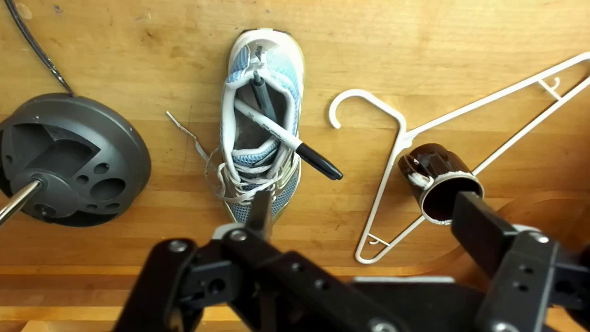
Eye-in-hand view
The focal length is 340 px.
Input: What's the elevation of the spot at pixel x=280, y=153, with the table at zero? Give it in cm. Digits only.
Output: 10.0
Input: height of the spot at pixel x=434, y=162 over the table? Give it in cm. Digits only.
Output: 5.3
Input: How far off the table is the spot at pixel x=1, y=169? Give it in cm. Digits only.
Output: 7.0
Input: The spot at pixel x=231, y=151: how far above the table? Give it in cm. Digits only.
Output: 9.9
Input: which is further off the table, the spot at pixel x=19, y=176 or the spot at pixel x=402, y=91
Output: spot at pixel x=19, y=176
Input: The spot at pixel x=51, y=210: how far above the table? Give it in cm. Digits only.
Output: 9.0
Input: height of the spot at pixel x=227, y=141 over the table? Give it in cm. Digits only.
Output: 9.8
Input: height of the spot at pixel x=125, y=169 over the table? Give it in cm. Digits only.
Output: 5.3
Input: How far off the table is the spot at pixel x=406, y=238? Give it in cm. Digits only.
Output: 0.0
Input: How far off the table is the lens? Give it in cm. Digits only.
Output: 39.1
